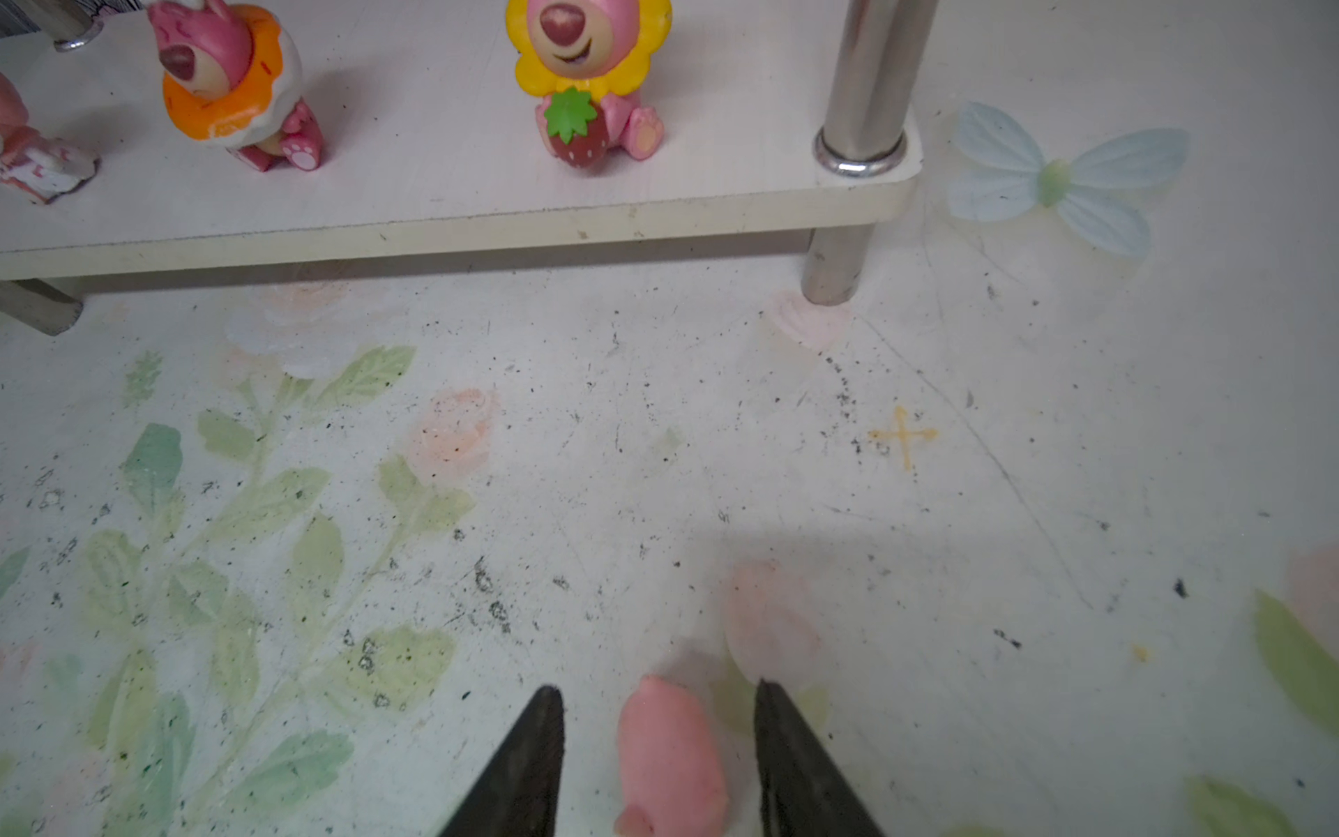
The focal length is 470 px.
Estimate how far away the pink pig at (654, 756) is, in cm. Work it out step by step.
True size ≈ 3.0 cm
Endpoints: (618, 755), (719, 759)
Size in the image = √((719 − 618)² + (759 − 755)²) = 101 px
Depth = focal length × true size ÷ size in the image = 470 × 3.0 ÷ 101 = 14.0 cm
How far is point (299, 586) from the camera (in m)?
0.202
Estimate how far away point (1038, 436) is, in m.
0.184
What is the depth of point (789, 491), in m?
0.189
